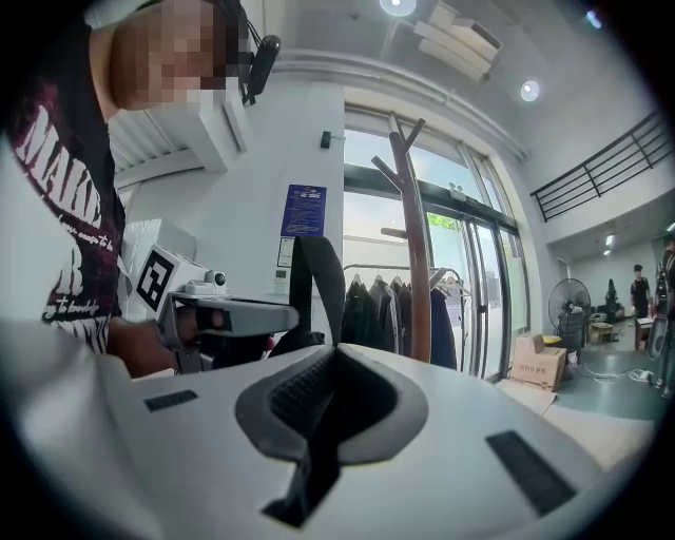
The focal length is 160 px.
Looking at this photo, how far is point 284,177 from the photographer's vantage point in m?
1.162

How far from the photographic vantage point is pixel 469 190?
2107 millimetres

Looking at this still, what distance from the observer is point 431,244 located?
165.6cm

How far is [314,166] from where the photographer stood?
4.008ft

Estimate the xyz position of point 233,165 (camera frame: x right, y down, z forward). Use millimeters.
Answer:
(-949, -941, 1142)

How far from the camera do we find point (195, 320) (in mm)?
131

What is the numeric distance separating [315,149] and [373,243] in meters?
1.063

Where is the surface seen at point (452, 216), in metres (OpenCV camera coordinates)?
(1.542, -0.693, 1.807)

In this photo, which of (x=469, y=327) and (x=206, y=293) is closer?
(x=206, y=293)

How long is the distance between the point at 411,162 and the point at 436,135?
172.2 cm

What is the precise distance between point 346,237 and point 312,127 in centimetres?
125.0

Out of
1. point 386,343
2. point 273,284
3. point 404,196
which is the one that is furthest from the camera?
point 273,284

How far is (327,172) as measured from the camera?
122.4 cm

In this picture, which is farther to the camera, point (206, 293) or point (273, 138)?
point (273, 138)

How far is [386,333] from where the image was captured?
0.778m

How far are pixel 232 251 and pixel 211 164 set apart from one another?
2.813 ft

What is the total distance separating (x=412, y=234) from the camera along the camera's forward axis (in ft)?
0.915

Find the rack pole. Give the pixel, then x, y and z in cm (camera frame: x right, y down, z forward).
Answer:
[417,264], at (14.1, -0.7, 26.5)
